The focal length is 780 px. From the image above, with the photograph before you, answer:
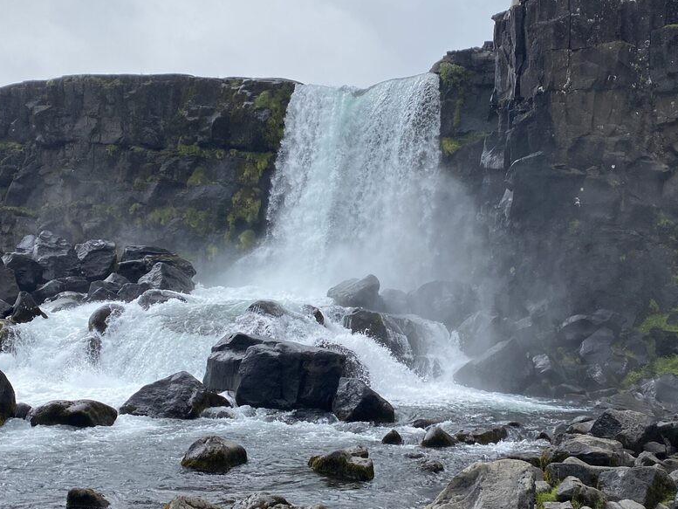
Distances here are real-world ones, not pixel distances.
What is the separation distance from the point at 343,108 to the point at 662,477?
4063 centimetres

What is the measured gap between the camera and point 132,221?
53.9 m

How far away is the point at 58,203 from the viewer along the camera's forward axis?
55.4m

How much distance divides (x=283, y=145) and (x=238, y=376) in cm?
3070

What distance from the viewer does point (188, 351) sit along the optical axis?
2828 centimetres

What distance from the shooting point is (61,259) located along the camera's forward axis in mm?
42190

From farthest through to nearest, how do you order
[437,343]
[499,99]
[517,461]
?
[499,99] → [437,343] → [517,461]

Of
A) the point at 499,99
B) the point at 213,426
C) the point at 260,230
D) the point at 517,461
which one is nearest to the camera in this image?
the point at 517,461

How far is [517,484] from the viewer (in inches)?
372

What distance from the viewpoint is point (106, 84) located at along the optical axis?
55.5 metres

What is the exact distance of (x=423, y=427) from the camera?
69.5 feet

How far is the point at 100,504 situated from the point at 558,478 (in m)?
7.91

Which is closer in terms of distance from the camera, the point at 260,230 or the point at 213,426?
the point at 213,426

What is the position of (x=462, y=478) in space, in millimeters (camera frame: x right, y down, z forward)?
(1636, 2961, 10162)

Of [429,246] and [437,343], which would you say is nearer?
[437,343]

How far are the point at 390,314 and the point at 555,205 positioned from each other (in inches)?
373

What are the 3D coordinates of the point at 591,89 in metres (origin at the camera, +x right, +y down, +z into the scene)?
(11.70, -7.66, 35.68)

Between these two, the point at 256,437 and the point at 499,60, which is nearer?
the point at 256,437

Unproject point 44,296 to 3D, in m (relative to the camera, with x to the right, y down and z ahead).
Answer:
(-14.58, 2.08, 39.03)

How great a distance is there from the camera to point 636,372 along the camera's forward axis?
1199 inches

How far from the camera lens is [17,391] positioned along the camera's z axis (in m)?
25.5

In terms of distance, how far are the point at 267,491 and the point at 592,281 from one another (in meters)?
24.3

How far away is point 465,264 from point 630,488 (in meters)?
29.5
